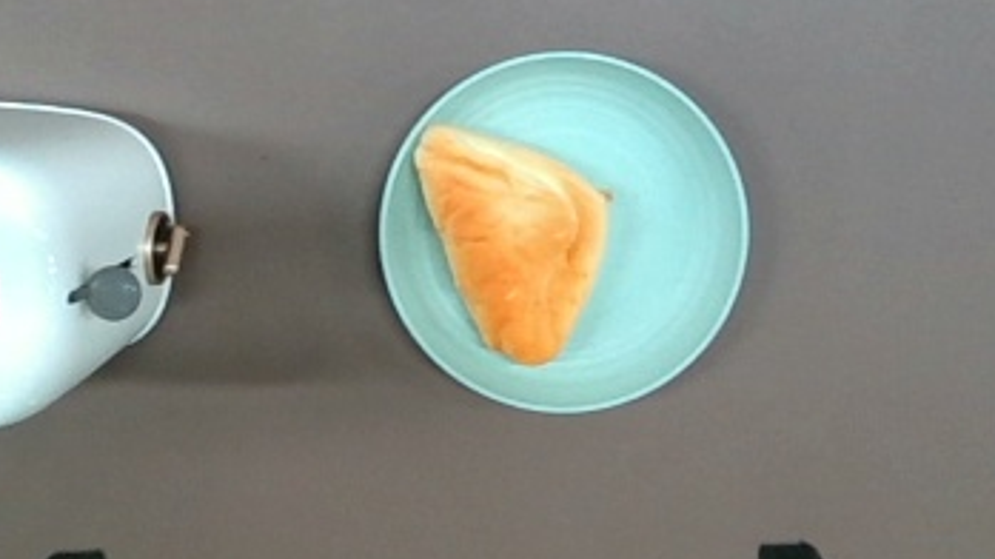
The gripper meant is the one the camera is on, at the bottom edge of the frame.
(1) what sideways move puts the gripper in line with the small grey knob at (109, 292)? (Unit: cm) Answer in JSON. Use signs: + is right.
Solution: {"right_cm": -17.1}
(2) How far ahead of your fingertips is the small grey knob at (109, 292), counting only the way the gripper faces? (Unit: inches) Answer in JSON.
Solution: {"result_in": 12.9}
